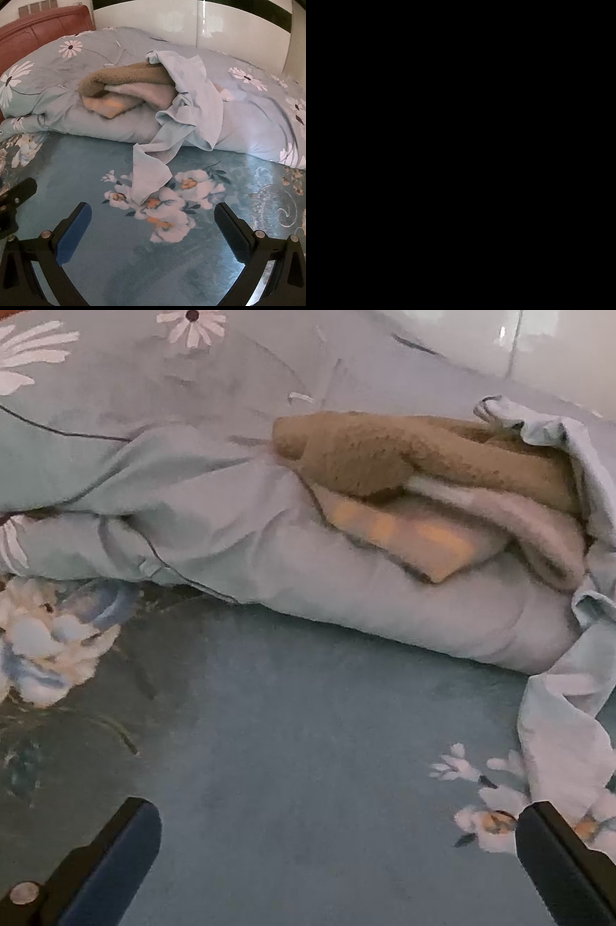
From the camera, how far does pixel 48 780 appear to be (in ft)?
0.778

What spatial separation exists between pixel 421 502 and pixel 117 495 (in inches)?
9.89

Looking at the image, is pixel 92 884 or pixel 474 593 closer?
pixel 92 884

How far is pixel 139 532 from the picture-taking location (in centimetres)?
33.3

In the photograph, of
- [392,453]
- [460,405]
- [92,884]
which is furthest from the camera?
[460,405]

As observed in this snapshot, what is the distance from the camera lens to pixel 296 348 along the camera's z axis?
26.27 inches

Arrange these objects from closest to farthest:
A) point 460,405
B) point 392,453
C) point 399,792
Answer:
point 399,792 < point 392,453 < point 460,405

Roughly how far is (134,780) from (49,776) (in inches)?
2.66

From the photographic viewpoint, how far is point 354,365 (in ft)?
2.523

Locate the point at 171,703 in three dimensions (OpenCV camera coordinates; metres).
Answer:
(-0.095, 0.058, 0.283)

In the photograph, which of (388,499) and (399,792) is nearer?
(399,792)

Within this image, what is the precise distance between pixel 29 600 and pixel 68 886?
38.3 centimetres

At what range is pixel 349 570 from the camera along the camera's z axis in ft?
1.007

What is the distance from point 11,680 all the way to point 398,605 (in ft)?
1.052

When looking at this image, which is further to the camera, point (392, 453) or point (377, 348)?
point (377, 348)

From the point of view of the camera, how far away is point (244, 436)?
488mm

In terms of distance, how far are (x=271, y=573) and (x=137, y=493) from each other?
0.135 meters

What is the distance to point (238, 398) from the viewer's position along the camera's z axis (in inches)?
21.92

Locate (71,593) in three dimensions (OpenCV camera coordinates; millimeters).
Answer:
(-226, -29, 366)

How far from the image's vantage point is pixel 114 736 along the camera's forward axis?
26.4 centimetres

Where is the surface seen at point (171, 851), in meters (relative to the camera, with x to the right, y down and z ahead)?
(-0.080, 0.131, 0.210)

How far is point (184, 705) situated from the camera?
0.925 ft

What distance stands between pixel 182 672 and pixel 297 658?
0.085m
